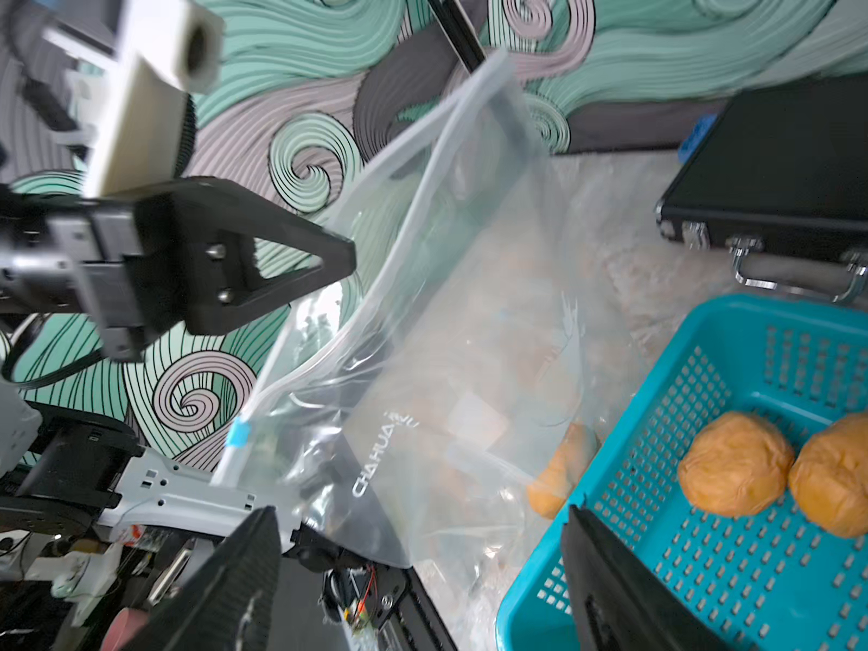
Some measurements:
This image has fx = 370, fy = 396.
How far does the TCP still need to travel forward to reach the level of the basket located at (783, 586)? around 0.110 m
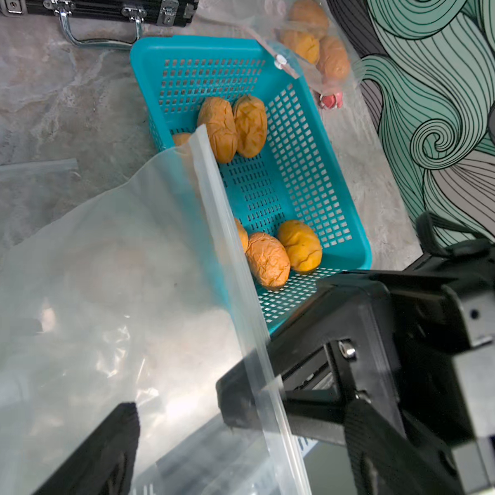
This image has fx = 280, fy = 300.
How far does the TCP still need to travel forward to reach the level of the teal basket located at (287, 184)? around 0.430 m
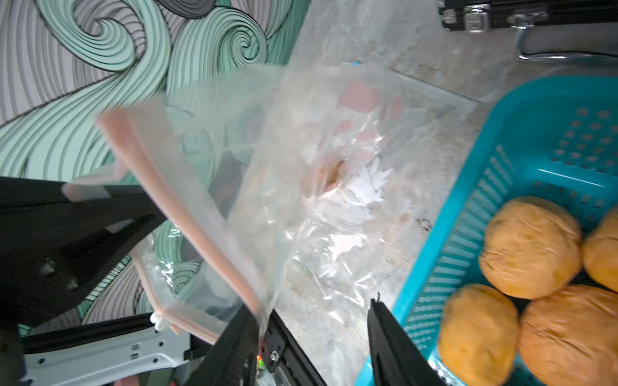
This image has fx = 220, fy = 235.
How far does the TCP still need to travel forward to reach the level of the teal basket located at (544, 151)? around 0.155 m
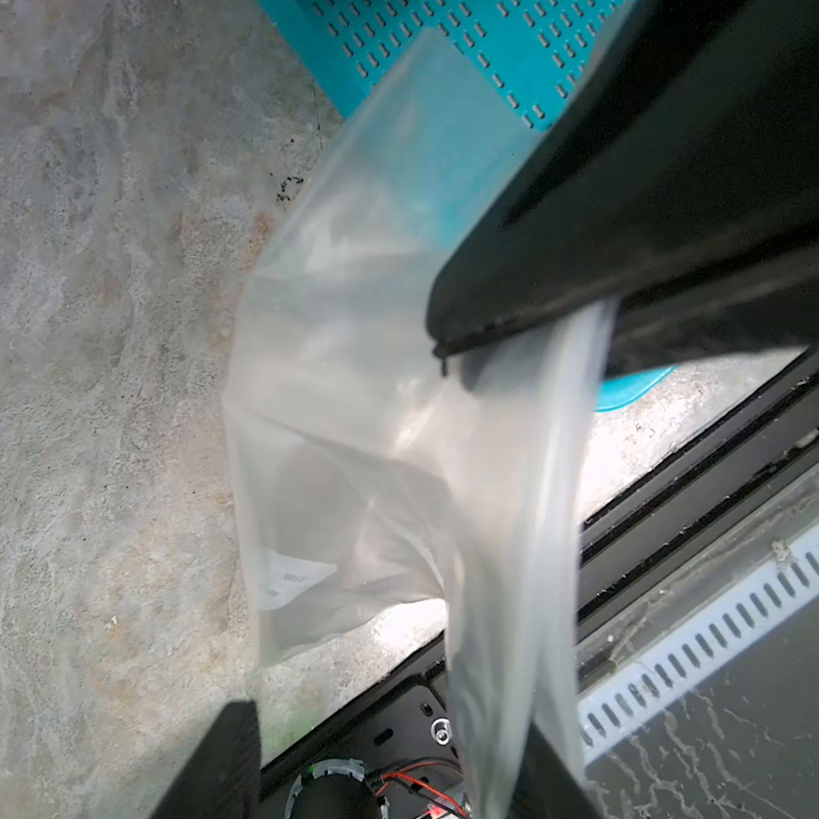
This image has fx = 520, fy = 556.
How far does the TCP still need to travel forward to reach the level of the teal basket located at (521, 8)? around 0.349 m
